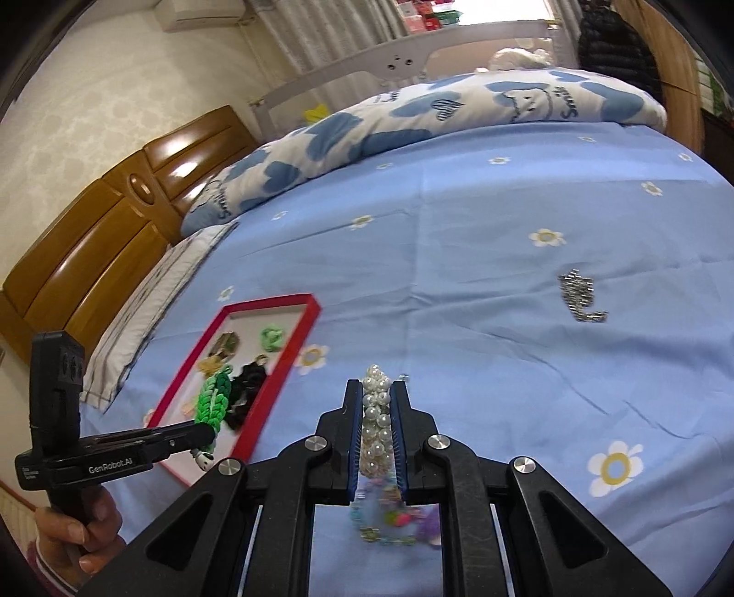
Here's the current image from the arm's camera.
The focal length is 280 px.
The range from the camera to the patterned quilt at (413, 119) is 69.9 cm.
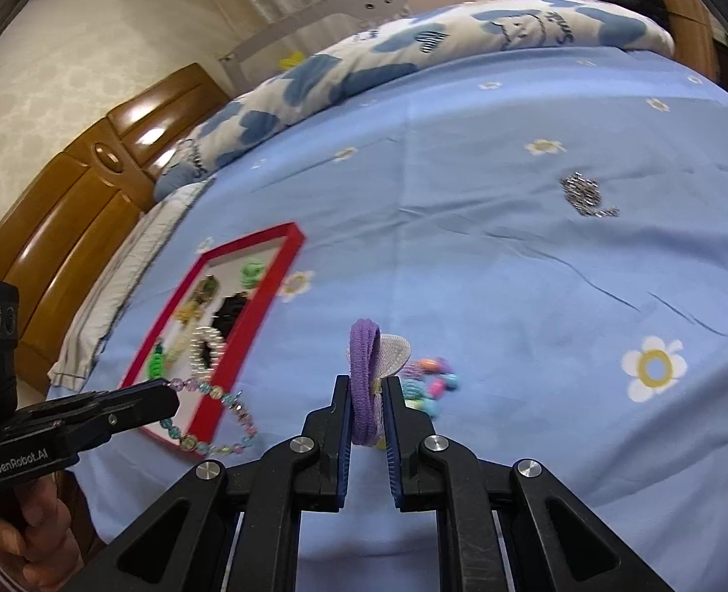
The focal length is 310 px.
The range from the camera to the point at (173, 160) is 94.5 cm.
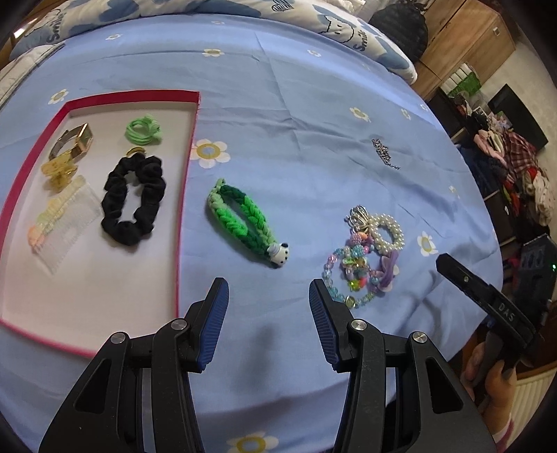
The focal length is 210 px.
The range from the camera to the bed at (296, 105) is 30.6 cm.
